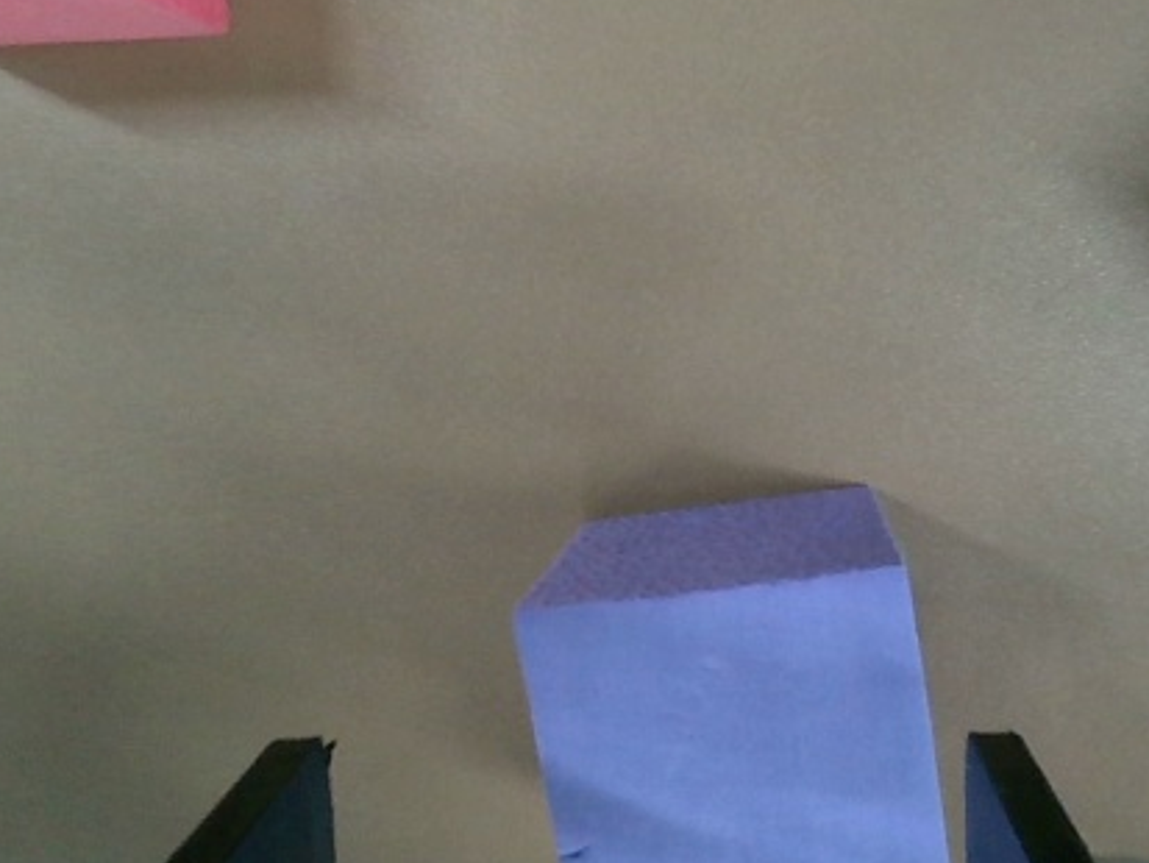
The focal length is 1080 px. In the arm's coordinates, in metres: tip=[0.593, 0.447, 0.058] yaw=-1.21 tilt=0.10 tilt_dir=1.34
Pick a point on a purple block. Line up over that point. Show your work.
Purple block: at (730, 764)
Going straight down, the gripper lands at: (648, 752)
Offset right in the image ~ 0.013 m
Offset up in the image ~ 0.000 m
Image right, in the arm's axes = (cos(yaw), sin(yaw)) = (cos(-1.21), sin(-1.21)) = (0.353, -0.936)
Image up, in the arm's axes = (-sin(yaw), cos(yaw)) = (0.936, 0.353)
Move = offset right * image right + offset up * image up = 0.013 * (0.353, -0.936) + 0.000 * (0.936, 0.353) = (0.005, -0.012) m
Target = tip + move = (0.593, 0.447) + (0.005, -0.012) = (0.598, 0.435) m
Distance to move = sqrt(0.005**2 + (-0.012)**2) = 0.013 m
Lined up before moving (within 0.02 m)? 0.013 < 0.02, so yes
